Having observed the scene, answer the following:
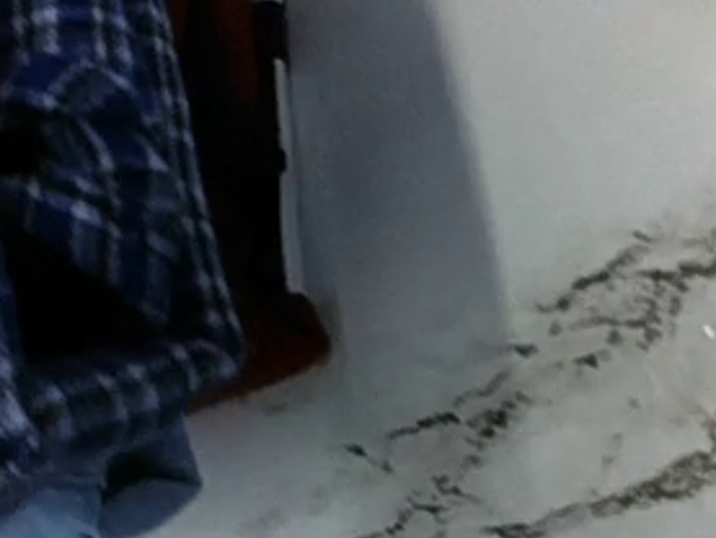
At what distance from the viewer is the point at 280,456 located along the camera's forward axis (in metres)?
0.121

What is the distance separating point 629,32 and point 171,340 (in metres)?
0.063

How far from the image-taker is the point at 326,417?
0.385ft

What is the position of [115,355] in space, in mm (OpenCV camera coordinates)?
(-19, 7, 68)

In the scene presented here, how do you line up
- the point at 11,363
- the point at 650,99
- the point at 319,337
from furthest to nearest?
the point at 319,337 > the point at 650,99 > the point at 11,363

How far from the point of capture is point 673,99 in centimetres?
9.4

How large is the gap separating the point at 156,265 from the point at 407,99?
56 mm

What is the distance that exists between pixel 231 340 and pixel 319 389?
43mm

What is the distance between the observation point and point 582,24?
10.2cm

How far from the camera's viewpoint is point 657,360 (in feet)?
0.301

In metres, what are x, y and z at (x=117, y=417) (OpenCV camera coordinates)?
(-0.018, 0.011, 0.065)

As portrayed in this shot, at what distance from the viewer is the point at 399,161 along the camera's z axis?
116 mm

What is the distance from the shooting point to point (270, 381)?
0.398 feet

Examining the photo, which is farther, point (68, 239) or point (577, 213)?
point (577, 213)

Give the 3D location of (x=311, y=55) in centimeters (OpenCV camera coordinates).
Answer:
(-0.7, -3.1, 12.7)

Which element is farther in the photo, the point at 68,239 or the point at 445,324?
the point at 445,324

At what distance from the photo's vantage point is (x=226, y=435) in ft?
0.419

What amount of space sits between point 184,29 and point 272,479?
0.207 ft

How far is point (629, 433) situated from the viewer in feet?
0.304

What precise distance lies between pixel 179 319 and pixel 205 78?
0.051 meters

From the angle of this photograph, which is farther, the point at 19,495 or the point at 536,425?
the point at 536,425

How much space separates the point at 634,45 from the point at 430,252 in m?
0.036

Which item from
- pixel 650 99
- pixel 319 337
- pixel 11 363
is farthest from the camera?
pixel 319 337
